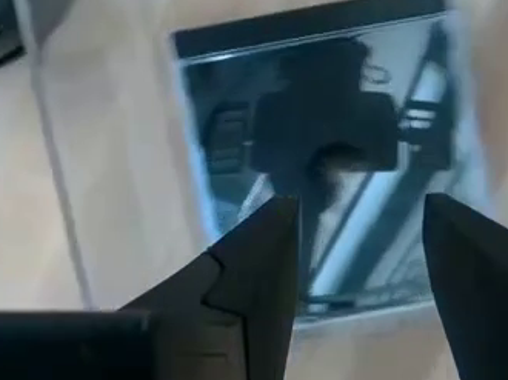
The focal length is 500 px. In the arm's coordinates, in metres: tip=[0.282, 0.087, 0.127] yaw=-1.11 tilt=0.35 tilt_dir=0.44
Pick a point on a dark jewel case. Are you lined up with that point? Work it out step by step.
Dark jewel case: at (322, 202)
Going straight down, the gripper lands at: (348, 174)
Offset right in the picture ≈ -0.012 m
Offset up in the picture ≈ -0.013 m
Picture right, in the arm's axes = (cos(yaw), sin(yaw)) = (cos(-1.11), sin(-1.11)) = (0.445, -0.896)
Picture up, in the arm's axes = (-sin(yaw), cos(yaw)) = (0.896, 0.445)
Move = offset right · picture right + offset up · picture up = -0.012 · (0.445, -0.896) + (-0.013) · (0.896, 0.445) = (-0.017, 0.005) m
Goal = tip + move = (0.282, 0.087) + (-0.017, 0.005) = (0.265, 0.092) m
Distance to move = √((-0.017)² + 0.005²) = 0.018 m
Lined up (within 0.02 m)? 0.018 < 0.02, so yes
